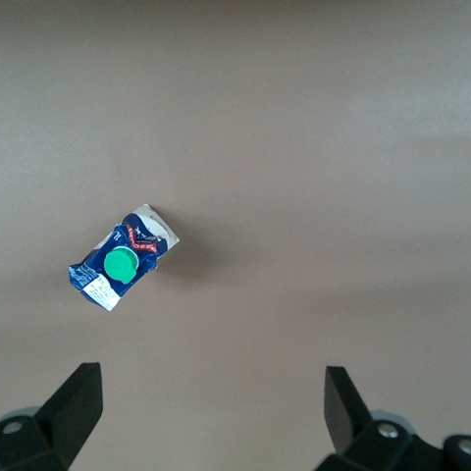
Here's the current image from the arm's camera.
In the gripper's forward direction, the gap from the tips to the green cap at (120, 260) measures 9 in.
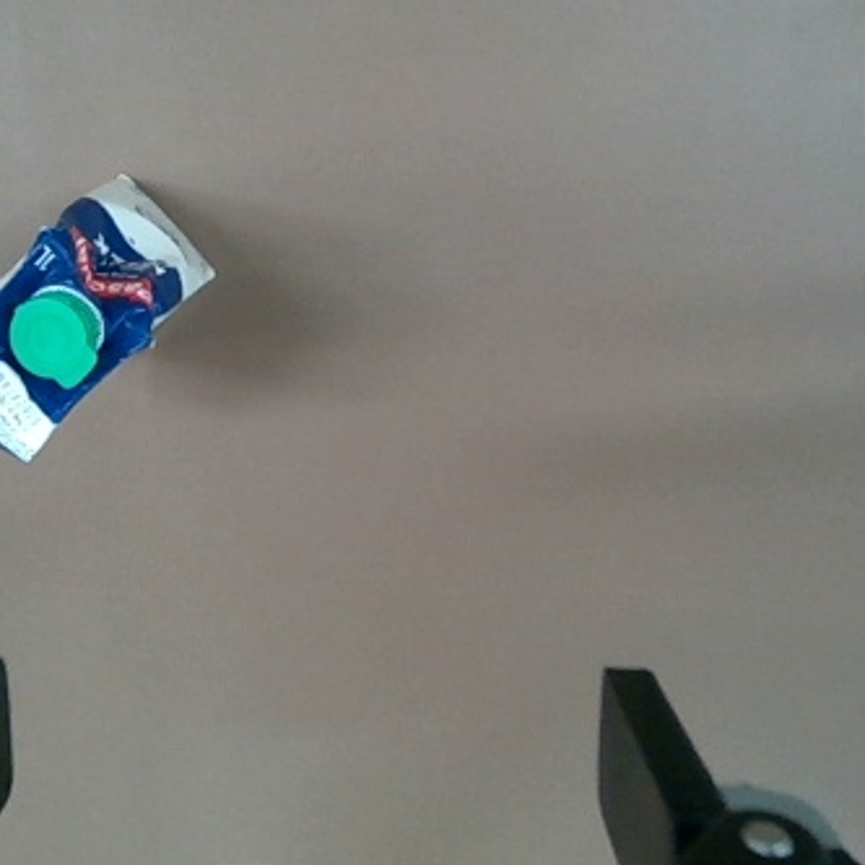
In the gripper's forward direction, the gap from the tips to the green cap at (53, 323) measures 8 in.
